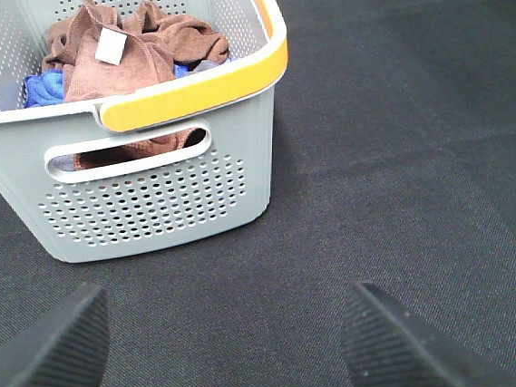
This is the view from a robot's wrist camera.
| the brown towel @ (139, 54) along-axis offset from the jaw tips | 41.6 cm |
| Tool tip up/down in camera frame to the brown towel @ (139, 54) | Up |
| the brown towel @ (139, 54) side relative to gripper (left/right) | Left |
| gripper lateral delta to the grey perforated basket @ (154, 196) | 5.5 cm left |
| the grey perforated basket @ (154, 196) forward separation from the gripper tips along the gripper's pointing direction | 24.8 cm |
